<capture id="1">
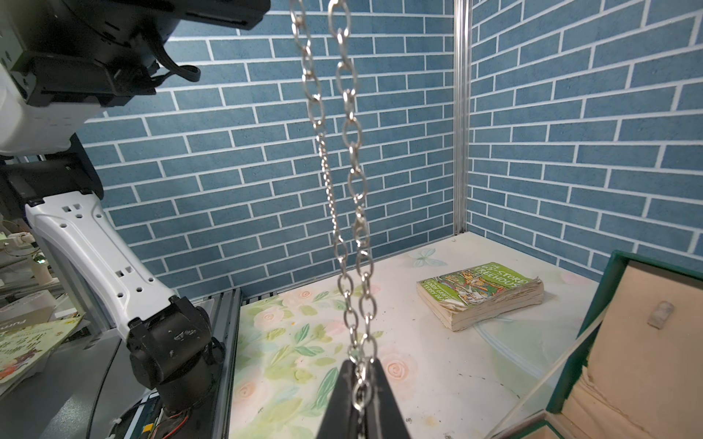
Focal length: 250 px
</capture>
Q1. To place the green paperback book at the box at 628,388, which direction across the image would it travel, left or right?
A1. right

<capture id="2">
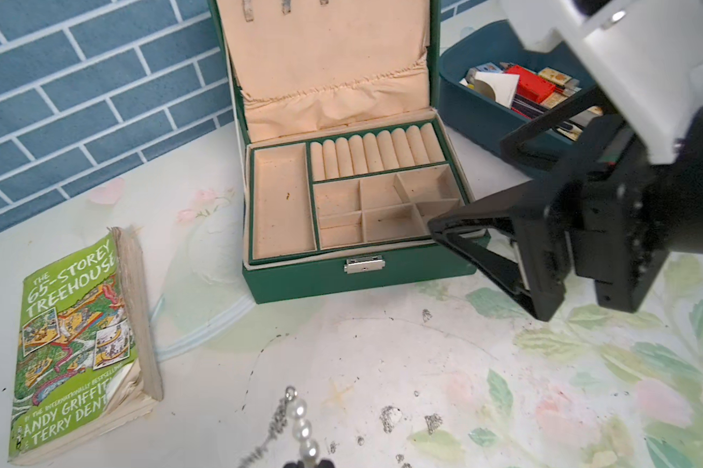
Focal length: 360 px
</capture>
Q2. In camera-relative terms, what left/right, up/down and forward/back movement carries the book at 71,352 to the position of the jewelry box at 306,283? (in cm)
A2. 22.7 cm to the right, then 6.1 cm up, then 1.2 cm forward

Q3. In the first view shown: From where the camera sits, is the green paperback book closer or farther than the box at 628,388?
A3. farther

